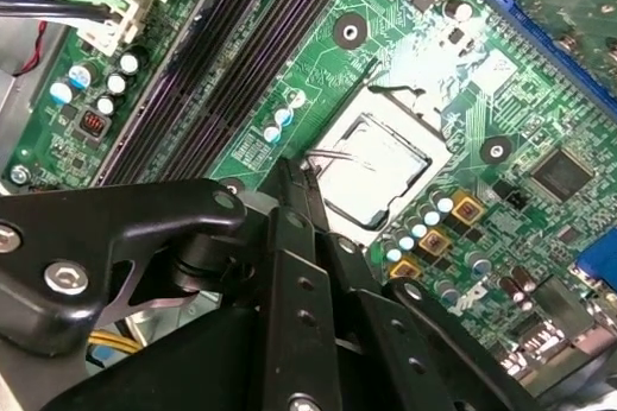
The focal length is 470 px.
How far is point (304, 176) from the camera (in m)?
0.158
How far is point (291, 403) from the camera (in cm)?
6.5
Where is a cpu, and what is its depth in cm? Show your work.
Position in the image: (382, 166)
Endpoints: (324, 133), (408, 202)
Span in pixels = sqrt((408 - 324)^2 + (202 - 133)^2) = 109 px
Physical span: about 4.5 cm
Depth = focal length * physical span / span in pixels = 470 * 4.5 / 109 = 19.4 cm
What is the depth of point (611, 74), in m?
0.142
